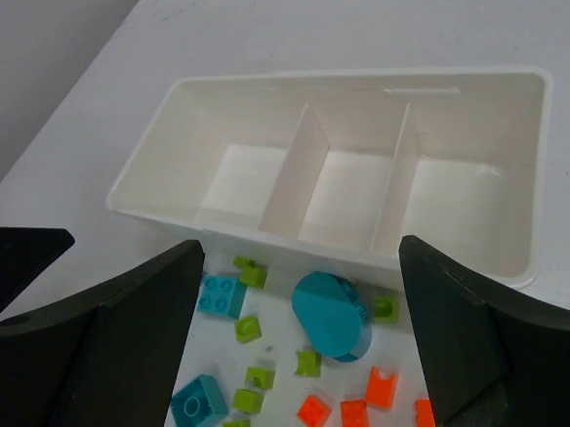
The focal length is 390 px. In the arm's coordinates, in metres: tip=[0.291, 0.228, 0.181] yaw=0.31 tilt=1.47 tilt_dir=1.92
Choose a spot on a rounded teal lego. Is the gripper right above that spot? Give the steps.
Rounded teal lego: at (330, 312)
Spot straight below the gripper: (387, 340)
Error right in the image ~ -0.031 m
Error up in the image ~ 0.014 m
Image right, in the arm's axes = (cos(yaw), sin(yaw)) = (cos(0.31), sin(0.31)) = (0.952, 0.305)
Image up, in the arm's axes = (-sin(yaw), cos(yaw)) = (-0.305, 0.952)
Move = error right * image right + error up * image up = -0.031 * (0.952, 0.305) + 0.014 * (-0.305, 0.952) = (-0.034, 0.004) m
Target = tip + move = (0.291, 0.228) + (-0.034, 0.004) = (0.257, 0.232) m
Distance to move = sqrt((-0.034)**2 + 0.004**2) = 0.034 m
Lined up (within 0.02 m)? 0.034 >= 0.02, so no
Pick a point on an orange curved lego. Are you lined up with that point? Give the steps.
Orange curved lego: at (381, 390)
Spot straight below the gripper: (387, 340)
Error right in the image ~ -0.006 m
Error up in the image ~ -0.034 m
Image right, in the arm's axes = (cos(yaw), sin(yaw)) = (cos(0.31), sin(0.31)) = (0.952, 0.305)
Image up, in the arm's axes = (-sin(yaw), cos(yaw)) = (-0.305, 0.952)
Move = error right * image right + error up * image up = -0.006 * (0.952, 0.305) + (-0.034) * (-0.305, 0.952) = (0.005, -0.034) m
Target = tip + move = (0.291, 0.228) + (0.005, -0.034) = (0.296, 0.194) m
Distance to move = sqrt(0.005**2 + (-0.034)**2) = 0.034 m
Lined up (within 0.02 m)? 0.034 >= 0.02, so no
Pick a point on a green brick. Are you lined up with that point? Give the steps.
Green brick: at (308, 359)
Spot straight below the gripper: (387, 340)
Error right in the image ~ -0.056 m
Error up in the image ~ -0.010 m
Image right, in the arm's axes = (cos(yaw), sin(yaw)) = (cos(0.31), sin(0.31)) = (0.952, 0.305)
Image up, in the arm's axes = (-sin(yaw), cos(yaw)) = (-0.305, 0.952)
Move = error right * image right + error up * image up = -0.056 * (0.952, 0.305) + (-0.010) * (-0.305, 0.952) = (-0.050, -0.027) m
Target = tip + move = (0.291, 0.228) + (-0.050, -0.027) = (0.241, 0.201) m
Distance to move = sqrt((-0.050)**2 + (-0.027)**2) = 0.057 m
Lined up (within 0.02 m)? 0.057 >= 0.02, so no
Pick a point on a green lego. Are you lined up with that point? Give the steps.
Green lego: at (248, 327)
Spot straight below the gripper: (387, 340)
Error right in the image ~ -0.109 m
Error up in the image ~ 0.018 m
Image right, in the arm's axes = (cos(yaw), sin(yaw)) = (cos(0.31), sin(0.31)) = (0.952, 0.305)
Image up, in the arm's axes = (-sin(yaw), cos(yaw)) = (-0.305, 0.952)
Move = error right * image right + error up * image up = -0.109 * (0.952, 0.305) + 0.018 * (-0.305, 0.952) = (-0.109, -0.016) m
Target = tip + move = (0.291, 0.228) + (-0.109, -0.016) = (0.182, 0.212) m
Distance to move = sqrt((-0.109)**2 + (-0.016)**2) = 0.110 m
Lined up (within 0.02 m)? 0.110 >= 0.02, so no
